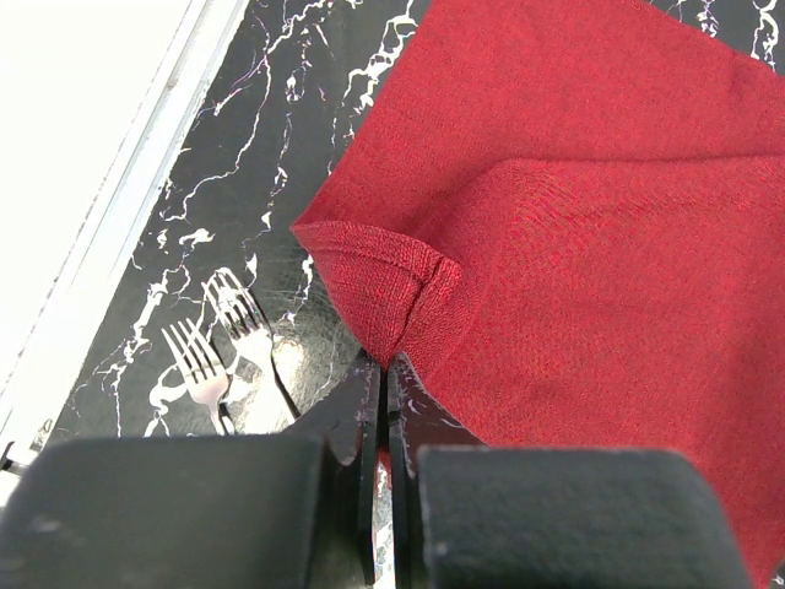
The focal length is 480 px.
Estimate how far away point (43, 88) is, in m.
0.32
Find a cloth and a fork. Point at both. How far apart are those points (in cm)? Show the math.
Cloth: pixel (548, 217), depth: about 33.6 cm
Fork: pixel (202, 371), depth: about 32.1 cm
Gap in the image plane: about 26.0 cm
Depth gap = 33.6 - 32.1 = 1.5 cm
Total distance = sqrt(gap in the image plane^2 + depth gap^2) = sqrt(26.0^2 + 1.5^2) = 26.0 cm
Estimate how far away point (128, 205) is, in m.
0.33
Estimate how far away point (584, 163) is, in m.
0.35
